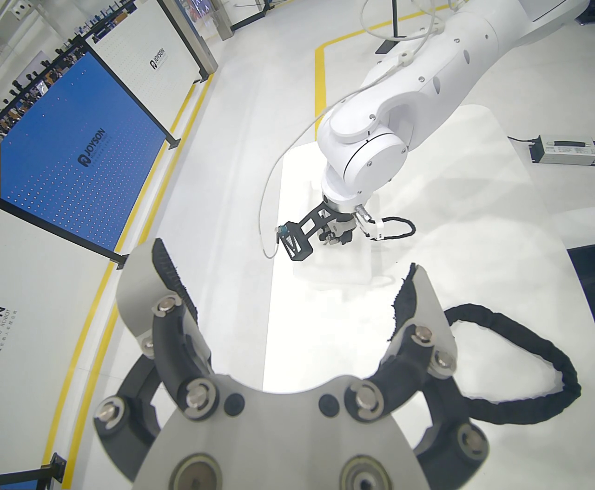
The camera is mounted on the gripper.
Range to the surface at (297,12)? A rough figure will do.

From the viewpoint of this photo, the surface at (297,12) is 316 cm away.

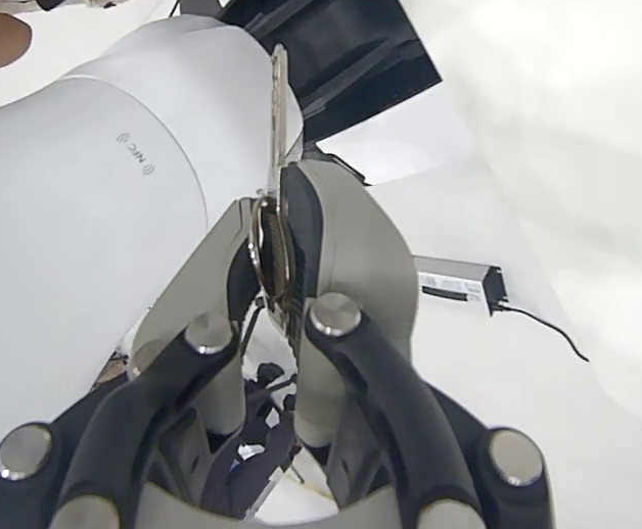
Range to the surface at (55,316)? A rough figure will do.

From the viewpoint of this photo, the surface at (55,316) is 30 cm away.

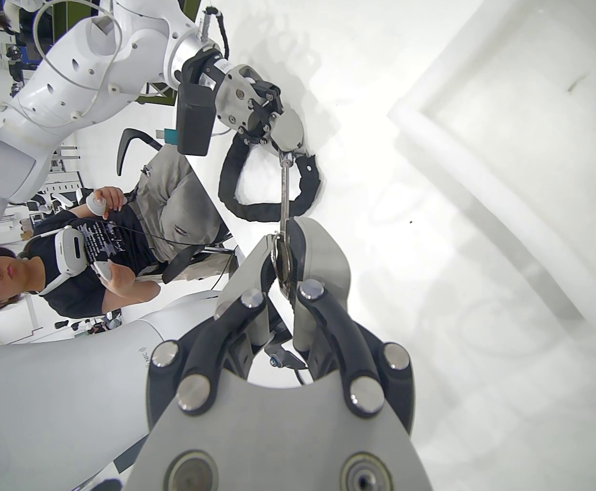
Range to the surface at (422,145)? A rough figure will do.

From the viewpoint of this photo, the surface at (422,145) is 20 cm away.

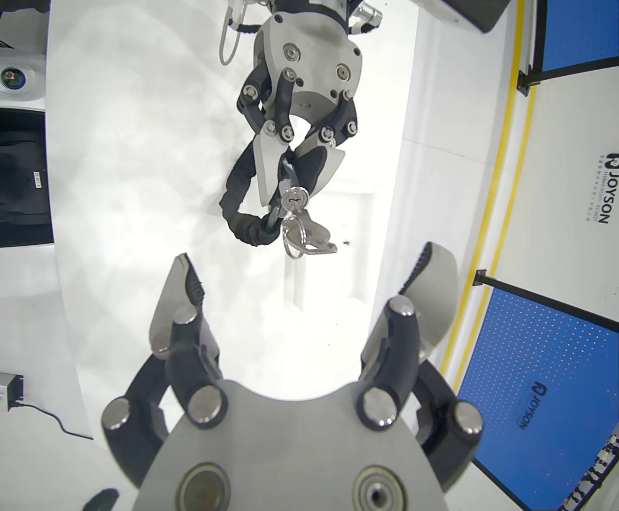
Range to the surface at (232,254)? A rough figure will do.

From the viewpoint of this photo, the surface at (232,254) is 42 cm away.

